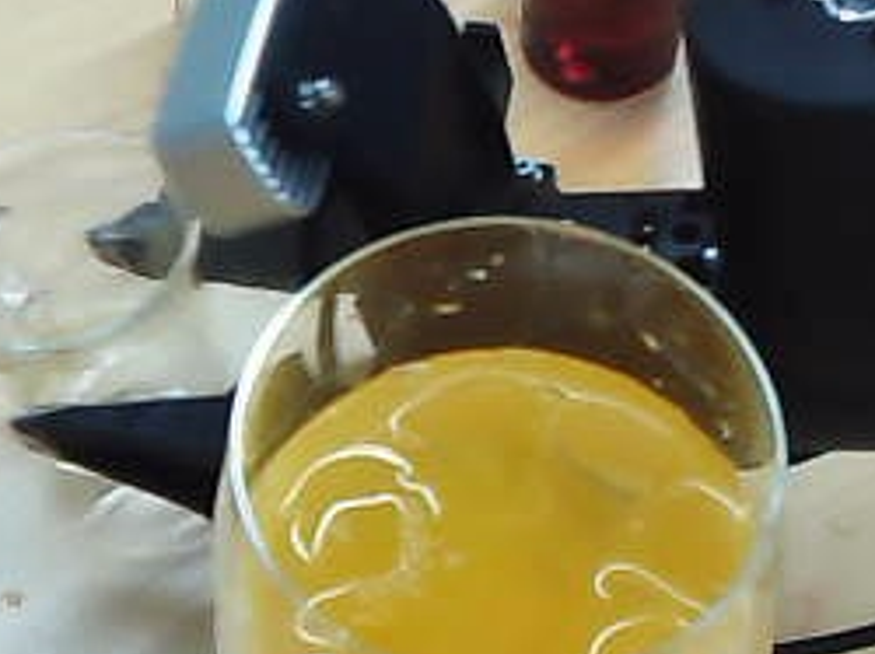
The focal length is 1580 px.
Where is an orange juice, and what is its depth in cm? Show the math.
Location: (495, 634)
Opposite edges: (222, 624), (768, 624)
Span in pixels = 768 - 222 = 546 px
True span: about 7.1 cm
Depth = focal length * true span / span in pixels = 1580 * 7.1 / 546 = 20.5 cm
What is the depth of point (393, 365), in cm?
22.4
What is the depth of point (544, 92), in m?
0.483
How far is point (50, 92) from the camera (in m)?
0.467
